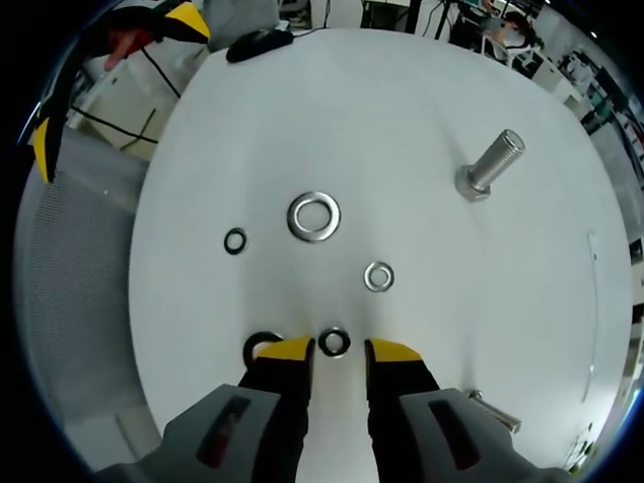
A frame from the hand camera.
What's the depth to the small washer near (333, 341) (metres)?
0.118 metres

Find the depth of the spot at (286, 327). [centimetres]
12.2 centimetres

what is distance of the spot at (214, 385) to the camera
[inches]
4.4 inches

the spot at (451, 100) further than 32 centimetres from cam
no

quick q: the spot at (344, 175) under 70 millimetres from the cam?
no

